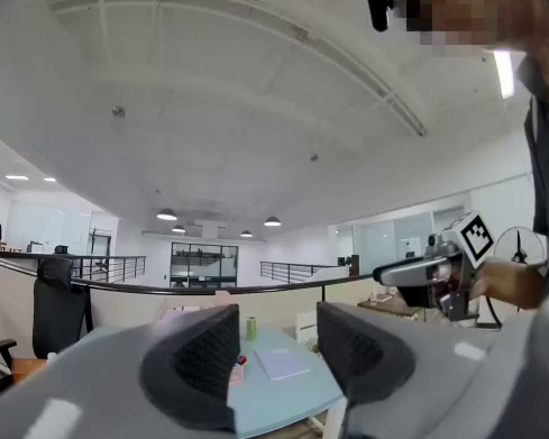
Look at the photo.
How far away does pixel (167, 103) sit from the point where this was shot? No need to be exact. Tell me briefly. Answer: In camera coordinates, pixel (167, 103) has a depth of 2.2 meters.
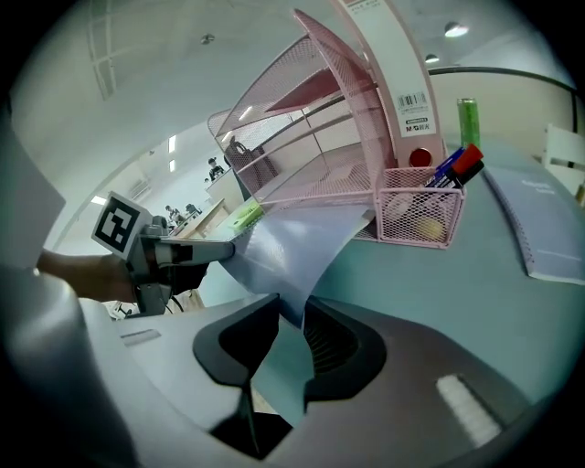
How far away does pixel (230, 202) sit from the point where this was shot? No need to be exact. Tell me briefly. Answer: In camera coordinates, pixel (230, 202) has a depth of 1.8 meters.
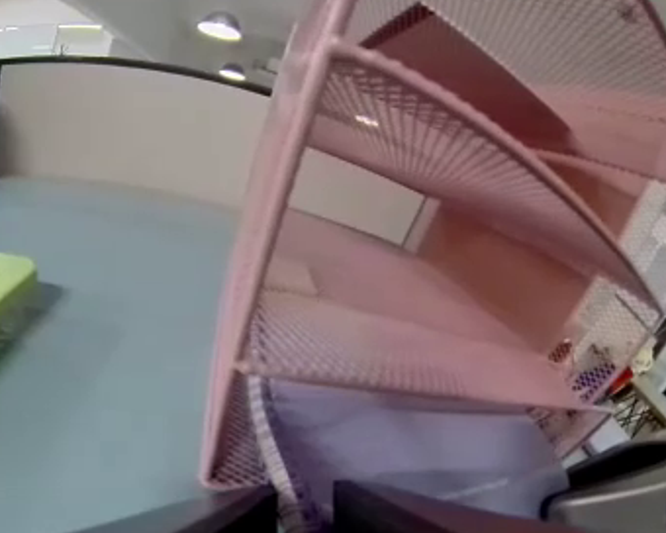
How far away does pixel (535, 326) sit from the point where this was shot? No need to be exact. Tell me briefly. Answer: In camera coordinates, pixel (535, 326) has a depth of 0.2 meters.
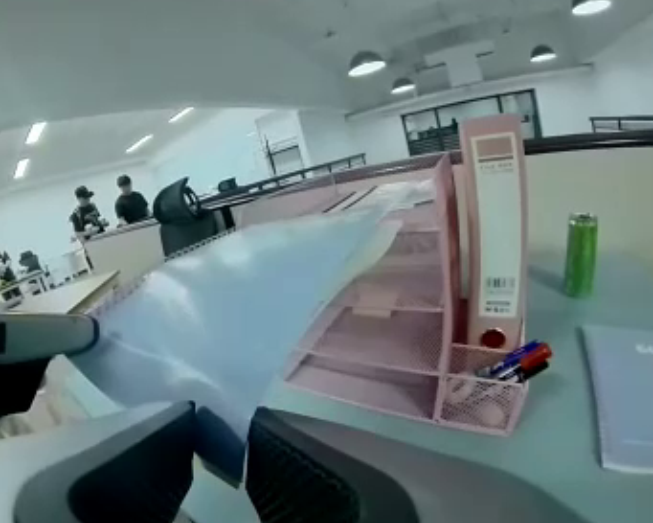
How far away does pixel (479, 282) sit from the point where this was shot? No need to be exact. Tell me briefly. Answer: In camera coordinates, pixel (479, 282) has a depth of 0.3 meters.
